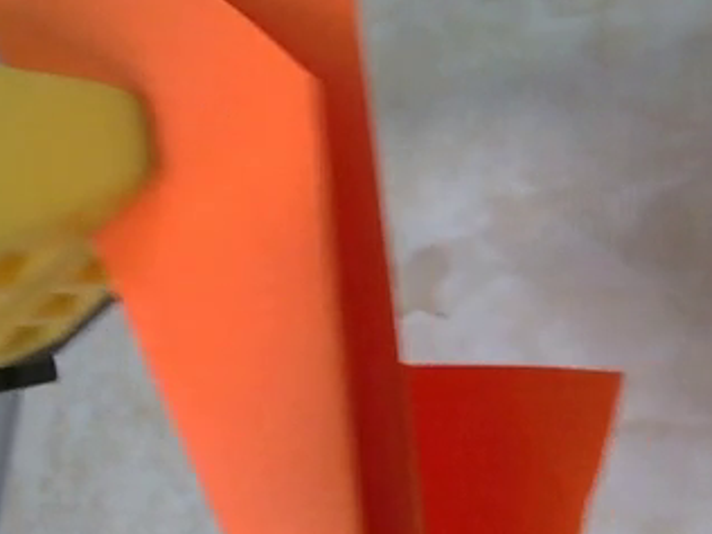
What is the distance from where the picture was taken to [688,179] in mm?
232

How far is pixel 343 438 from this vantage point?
114mm

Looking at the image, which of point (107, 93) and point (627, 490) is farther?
point (627, 490)

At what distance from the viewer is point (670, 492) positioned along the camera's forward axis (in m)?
0.21

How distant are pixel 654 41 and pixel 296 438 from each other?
18.2 centimetres

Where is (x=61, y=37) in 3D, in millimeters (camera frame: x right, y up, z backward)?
(-45, 35, -138)

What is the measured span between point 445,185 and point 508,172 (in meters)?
0.03

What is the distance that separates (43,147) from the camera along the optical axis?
0.12 m

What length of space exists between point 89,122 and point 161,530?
14.37 inches

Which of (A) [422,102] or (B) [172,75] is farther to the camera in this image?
(A) [422,102]

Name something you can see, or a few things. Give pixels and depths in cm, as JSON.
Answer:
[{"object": "dart", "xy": [246, 352], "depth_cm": 12.2}]

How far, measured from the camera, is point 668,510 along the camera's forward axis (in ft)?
0.70

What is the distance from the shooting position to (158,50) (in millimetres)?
126

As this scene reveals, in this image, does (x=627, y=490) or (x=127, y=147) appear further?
(x=627, y=490)

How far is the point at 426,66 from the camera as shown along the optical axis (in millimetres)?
339

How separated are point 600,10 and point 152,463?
327mm

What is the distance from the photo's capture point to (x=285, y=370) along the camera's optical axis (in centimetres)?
11.9

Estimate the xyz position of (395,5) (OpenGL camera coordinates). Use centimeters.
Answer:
(1.6, 10.5, -36.7)
